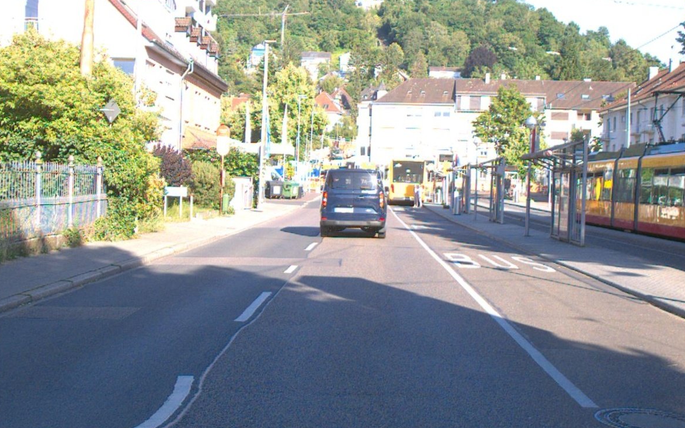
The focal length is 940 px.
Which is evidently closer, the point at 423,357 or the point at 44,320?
the point at 423,357

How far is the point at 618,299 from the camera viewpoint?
14199 millimetres

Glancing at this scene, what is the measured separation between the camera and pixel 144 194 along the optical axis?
2476 centimetres

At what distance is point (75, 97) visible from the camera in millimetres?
21582

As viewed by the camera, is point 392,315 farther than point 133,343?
Yes

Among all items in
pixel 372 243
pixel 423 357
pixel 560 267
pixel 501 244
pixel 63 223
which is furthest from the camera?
pixel 501 244

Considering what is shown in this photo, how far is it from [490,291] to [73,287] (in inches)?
249

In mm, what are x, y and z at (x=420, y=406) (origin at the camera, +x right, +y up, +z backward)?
(546, -1291, -6707)

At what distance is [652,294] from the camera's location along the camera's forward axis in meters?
14.5

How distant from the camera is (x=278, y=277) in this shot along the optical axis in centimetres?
1592

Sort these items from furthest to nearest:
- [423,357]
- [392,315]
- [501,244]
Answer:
[501,244], [392,315], [423,357]

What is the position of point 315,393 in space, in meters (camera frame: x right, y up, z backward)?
(-0.21, -1.29, -7.19)

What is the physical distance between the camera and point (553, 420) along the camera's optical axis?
6.54 m

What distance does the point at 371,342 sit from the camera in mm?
9489

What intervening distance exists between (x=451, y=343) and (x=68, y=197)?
48.5 ft

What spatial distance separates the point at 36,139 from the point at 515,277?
39.2 feet

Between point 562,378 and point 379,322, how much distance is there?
329 cm

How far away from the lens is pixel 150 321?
10.6 m

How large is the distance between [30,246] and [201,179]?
2258cm

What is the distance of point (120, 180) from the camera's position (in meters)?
21.8

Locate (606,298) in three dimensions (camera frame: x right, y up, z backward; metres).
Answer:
(3.95, -1.20, -14.39)

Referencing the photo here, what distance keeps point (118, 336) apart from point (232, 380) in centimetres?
239

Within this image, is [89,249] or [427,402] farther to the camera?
[89,249]
